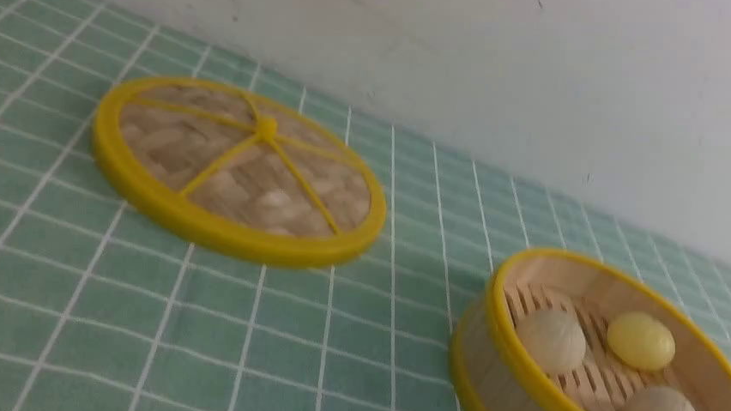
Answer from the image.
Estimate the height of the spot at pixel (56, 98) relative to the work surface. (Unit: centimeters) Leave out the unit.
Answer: 0.0
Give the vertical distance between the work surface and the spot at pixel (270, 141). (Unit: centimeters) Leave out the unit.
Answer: 3.9
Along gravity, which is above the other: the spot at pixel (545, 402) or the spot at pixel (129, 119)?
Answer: spot at pixel (545, 402)
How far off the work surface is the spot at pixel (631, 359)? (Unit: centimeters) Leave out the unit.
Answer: 3.8
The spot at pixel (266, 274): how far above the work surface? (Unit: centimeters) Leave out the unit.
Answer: 0.0
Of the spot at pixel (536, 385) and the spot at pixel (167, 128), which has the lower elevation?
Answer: spot at pixel (167, 128)
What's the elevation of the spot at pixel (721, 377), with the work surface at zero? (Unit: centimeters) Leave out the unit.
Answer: 6.2
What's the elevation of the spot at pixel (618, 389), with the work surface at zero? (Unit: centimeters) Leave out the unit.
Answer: 2.7
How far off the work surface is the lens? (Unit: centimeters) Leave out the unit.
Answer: 32.7
